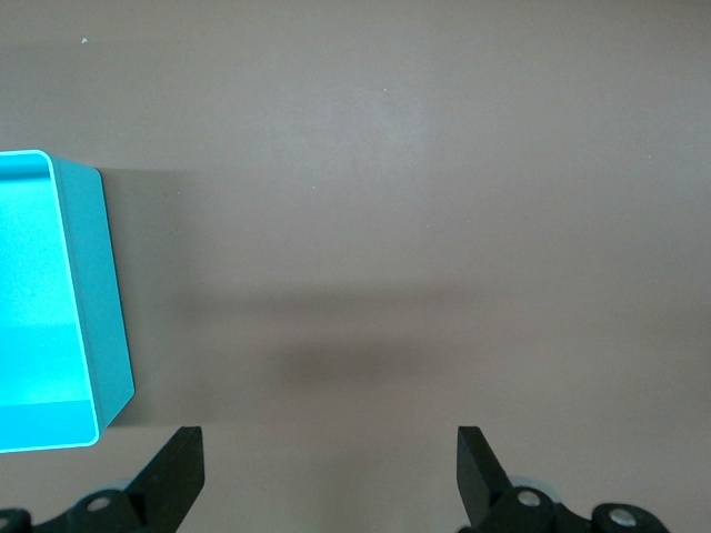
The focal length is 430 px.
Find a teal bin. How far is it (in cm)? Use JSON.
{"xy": [64, 365], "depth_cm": 57.2}
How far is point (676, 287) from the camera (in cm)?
57.1
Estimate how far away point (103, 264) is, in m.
0.52
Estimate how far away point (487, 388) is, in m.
0.59
